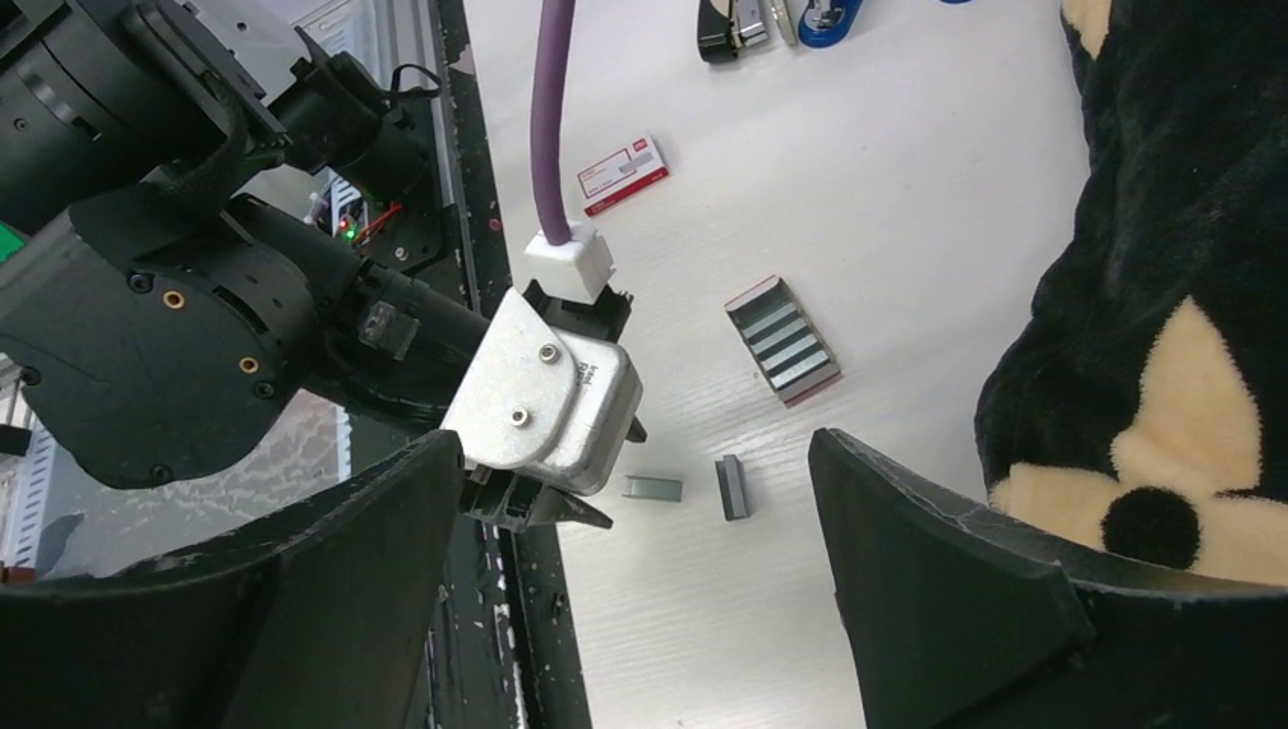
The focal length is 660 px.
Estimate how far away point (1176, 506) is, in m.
0.20
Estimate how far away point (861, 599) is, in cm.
11.6
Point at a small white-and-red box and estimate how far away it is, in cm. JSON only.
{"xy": [628, 170], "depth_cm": 48.4}
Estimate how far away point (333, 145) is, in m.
0.48
